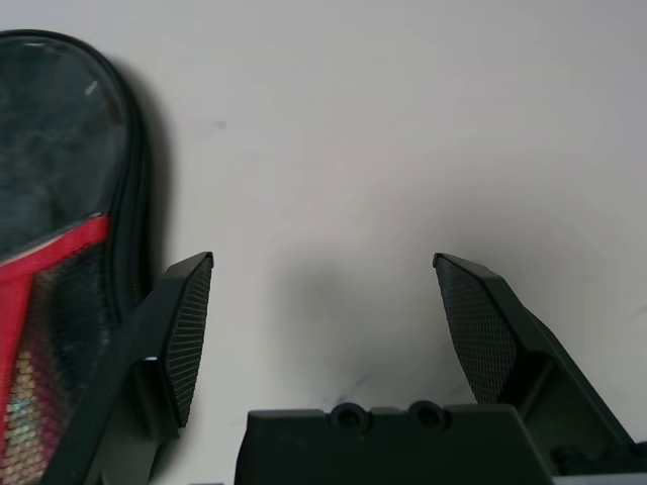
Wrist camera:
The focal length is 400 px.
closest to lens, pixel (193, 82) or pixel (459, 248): Pixel (459, 248)
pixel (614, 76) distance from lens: 22.9 cm
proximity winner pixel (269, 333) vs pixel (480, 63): Pixel (269, 333)
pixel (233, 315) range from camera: 21.5 cm
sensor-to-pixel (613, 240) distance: 20.0 cm
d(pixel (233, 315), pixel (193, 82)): 15.7 cm
